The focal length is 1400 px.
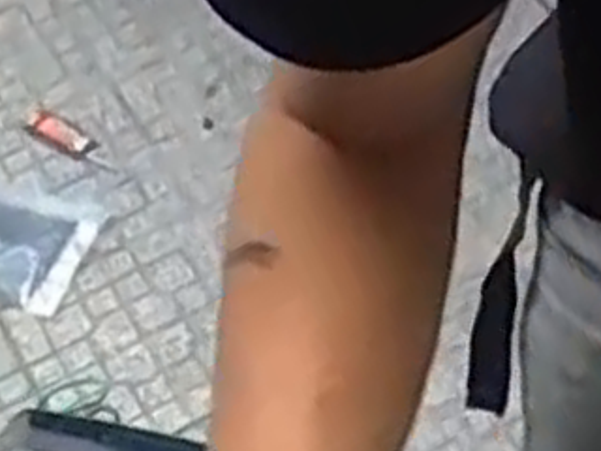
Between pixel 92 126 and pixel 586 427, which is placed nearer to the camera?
pixel 586 427

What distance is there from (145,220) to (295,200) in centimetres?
137.4

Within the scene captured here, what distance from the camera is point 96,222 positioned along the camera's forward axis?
1.808 m

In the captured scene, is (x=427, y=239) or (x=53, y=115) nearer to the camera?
(x=427, y=239)

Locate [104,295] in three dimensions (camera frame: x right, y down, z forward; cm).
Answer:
(-24.7, 8.9, 176.0)

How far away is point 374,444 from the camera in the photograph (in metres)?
0.461

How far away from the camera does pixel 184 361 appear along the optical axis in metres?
1.698

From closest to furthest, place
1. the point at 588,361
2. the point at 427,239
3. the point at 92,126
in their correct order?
the point at 427,239 < the point at 588,361 < the point at 92,126

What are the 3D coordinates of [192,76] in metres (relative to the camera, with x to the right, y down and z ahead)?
(-0.153, -0.211, 1.993)

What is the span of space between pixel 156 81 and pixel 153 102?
0.036m

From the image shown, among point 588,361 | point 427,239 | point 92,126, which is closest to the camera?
point 427,239

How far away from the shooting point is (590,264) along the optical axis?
64.7cm

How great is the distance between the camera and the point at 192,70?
1998mm

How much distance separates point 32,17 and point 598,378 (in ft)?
5.106

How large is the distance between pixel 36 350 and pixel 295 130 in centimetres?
132.5

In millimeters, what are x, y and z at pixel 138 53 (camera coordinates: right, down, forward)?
(-233, -246, 2023)

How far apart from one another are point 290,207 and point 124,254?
135.3 cm

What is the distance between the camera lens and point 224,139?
1.907m

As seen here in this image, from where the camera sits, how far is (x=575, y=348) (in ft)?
2.301

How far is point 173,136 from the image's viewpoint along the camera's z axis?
1.935 meters

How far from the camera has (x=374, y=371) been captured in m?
0.465

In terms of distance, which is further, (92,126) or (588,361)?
(92,126)

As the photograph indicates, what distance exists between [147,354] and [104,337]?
2.44 inches
